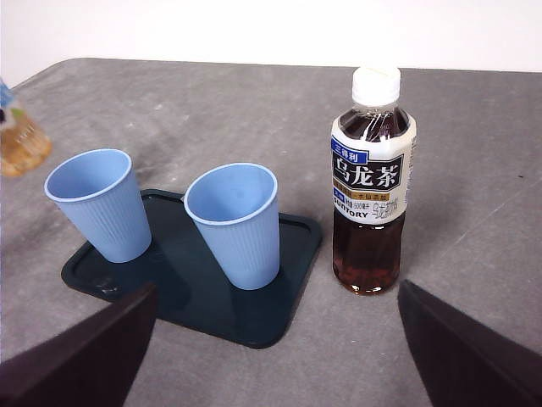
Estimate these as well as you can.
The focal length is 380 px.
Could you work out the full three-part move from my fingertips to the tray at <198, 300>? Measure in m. 0.080 meters left, 0.157 meters down and 0.216 meters forward
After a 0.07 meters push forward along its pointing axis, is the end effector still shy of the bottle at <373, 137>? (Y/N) Y
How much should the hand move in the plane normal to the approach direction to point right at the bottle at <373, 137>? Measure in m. 0.064 meters right and 0.020 meters up
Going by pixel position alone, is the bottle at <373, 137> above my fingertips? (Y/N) Y
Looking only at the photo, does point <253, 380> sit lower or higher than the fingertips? lower
